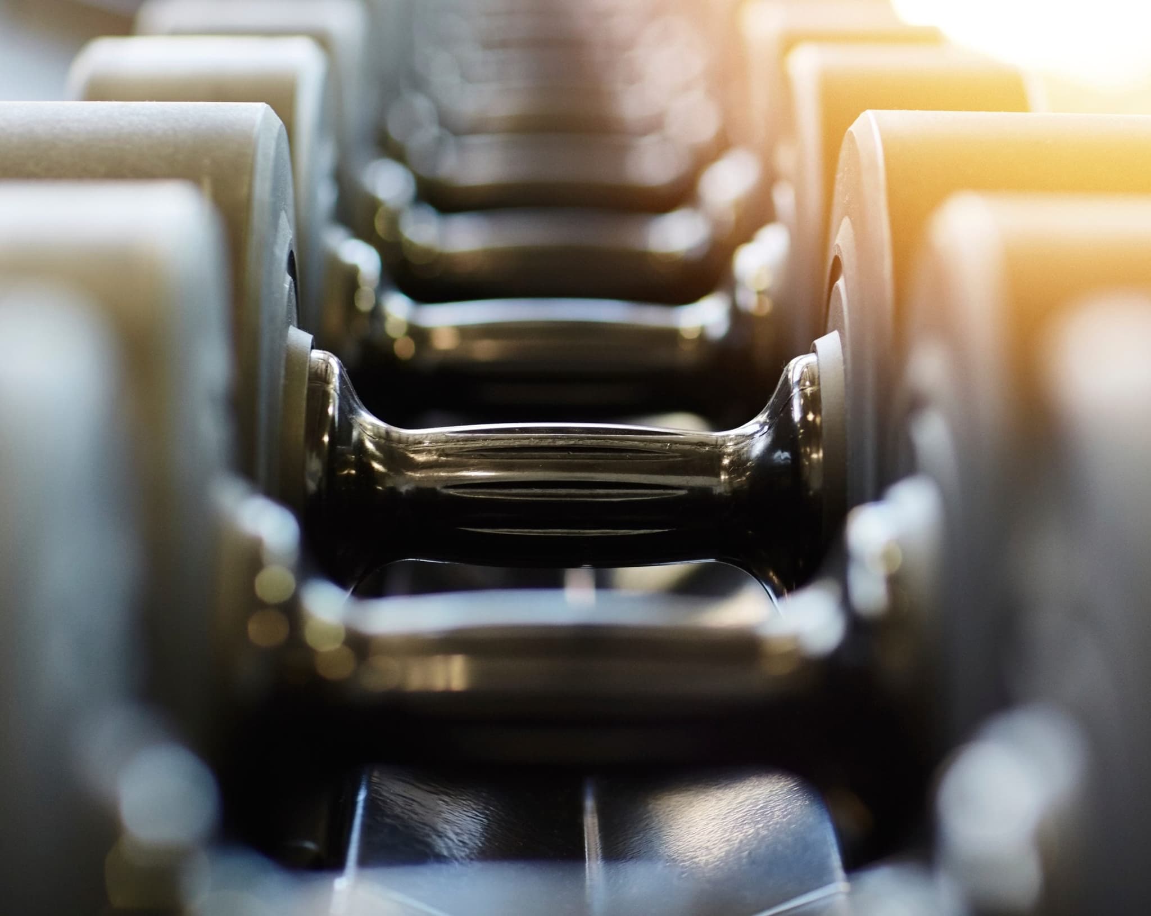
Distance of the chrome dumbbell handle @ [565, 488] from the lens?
55.6 centimeters

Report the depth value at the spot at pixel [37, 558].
42.6 centimeters

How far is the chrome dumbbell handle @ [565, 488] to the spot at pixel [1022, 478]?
14.4 centimeters

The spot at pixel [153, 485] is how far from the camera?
45.0 centimeters

